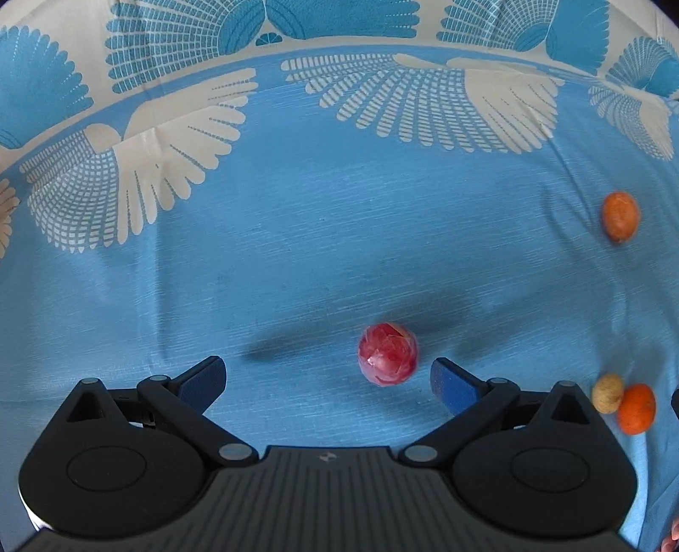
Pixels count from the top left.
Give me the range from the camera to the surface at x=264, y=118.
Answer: 21.3 cm or so.
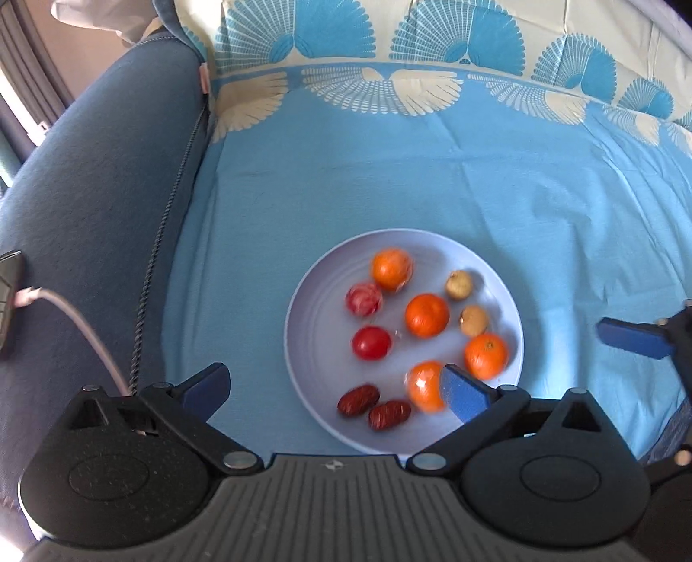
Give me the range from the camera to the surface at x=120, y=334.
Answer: 21.2 cm or so.
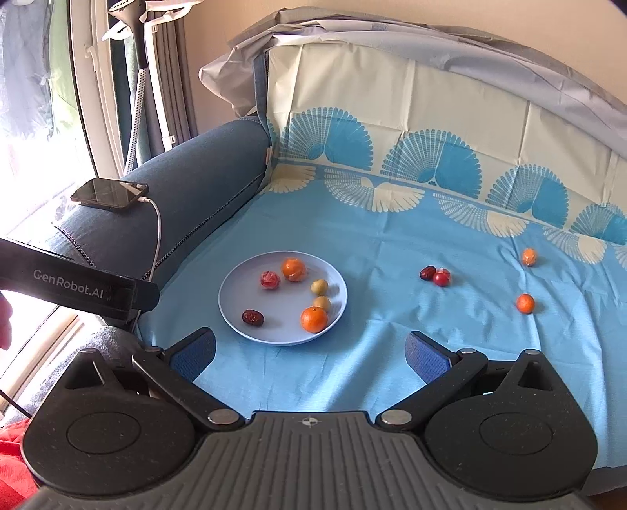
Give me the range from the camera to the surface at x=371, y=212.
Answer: 68.1 cm or so.
